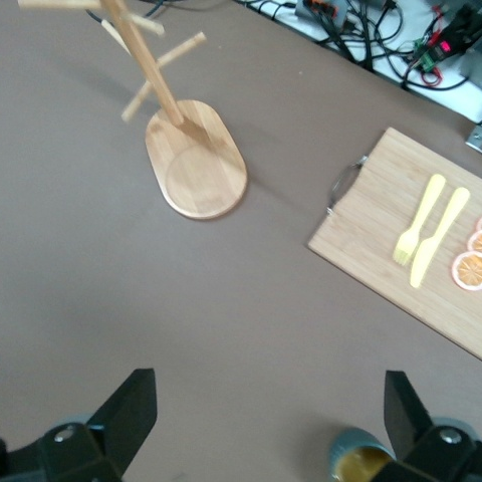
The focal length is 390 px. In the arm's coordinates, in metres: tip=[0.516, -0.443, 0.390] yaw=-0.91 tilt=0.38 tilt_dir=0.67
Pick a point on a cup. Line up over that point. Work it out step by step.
Cup: at (363, 463)
Going straight down, the gripper lands at: (290, 372)
Error right in the picture: about 0.084 m
Error up in the picture: about -0.101 m
Picture right, in the arm's axes = (cos(yaw), sin(yaw)) = (cos(-0.91), sin(-0.91)) = (0.614, -0.790)
Picture up, in the arm's axes = (-sin(yaw), cos(yaw)) = (0.790, 0.614)
Move = error right * picture right + error up * picture up = 0.084 * (0.614, -0.790) + (-0.101) * (0.790, 0.614) = (-0.028, -0.128) m
Goal = tip + move = (0.516, -0.443) + (-0.028, -0.128) = (0.488, -0.571) m
Distance to move = sqrt((-0.028)^2 + (-0.128)^2) = 0.131 m
Lined up before the move (within 0.02 m)? 0.131 >= 0.02, so no
